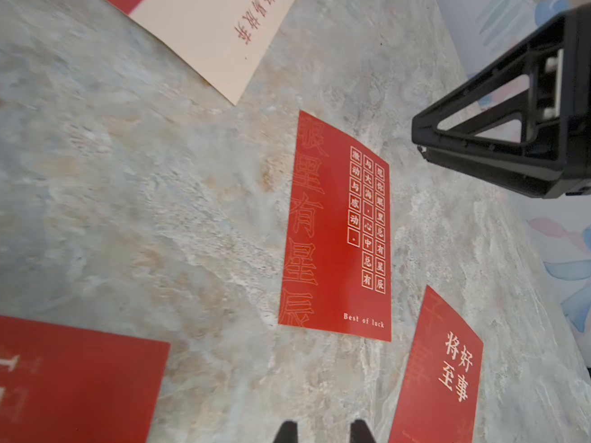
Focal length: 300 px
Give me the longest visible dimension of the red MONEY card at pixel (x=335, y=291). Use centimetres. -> 14 cm
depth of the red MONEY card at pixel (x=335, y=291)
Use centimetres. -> 20 cm
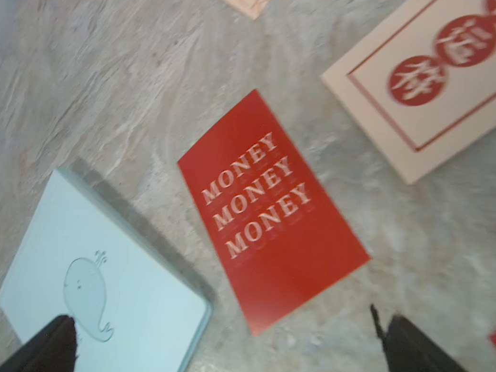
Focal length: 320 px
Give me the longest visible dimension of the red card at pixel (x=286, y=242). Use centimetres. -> 14 cm
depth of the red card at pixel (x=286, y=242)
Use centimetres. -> 22 cm
